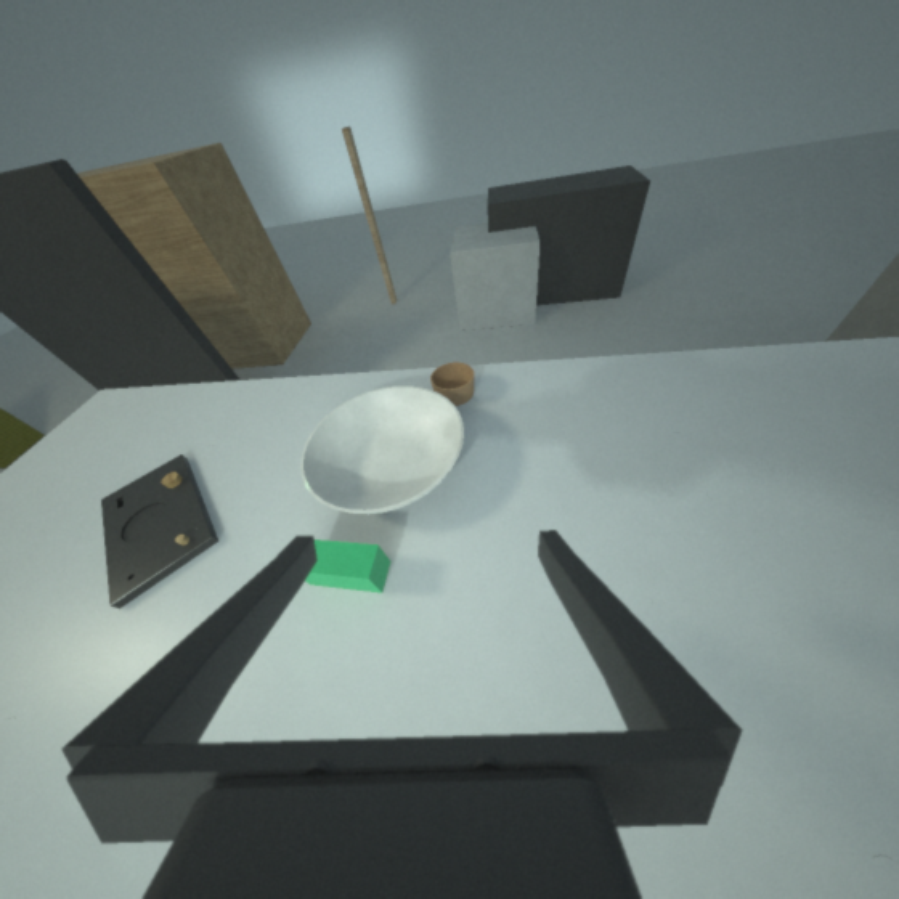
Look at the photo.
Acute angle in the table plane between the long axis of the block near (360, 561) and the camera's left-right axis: 8 deg
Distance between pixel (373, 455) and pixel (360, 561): 14.4 cm
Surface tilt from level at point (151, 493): 0 deg
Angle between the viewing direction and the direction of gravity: 41 deg
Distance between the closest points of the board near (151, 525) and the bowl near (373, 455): 11.3 cm
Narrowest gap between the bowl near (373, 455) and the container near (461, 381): 2.1 cm
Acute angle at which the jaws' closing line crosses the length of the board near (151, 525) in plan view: 50 deg
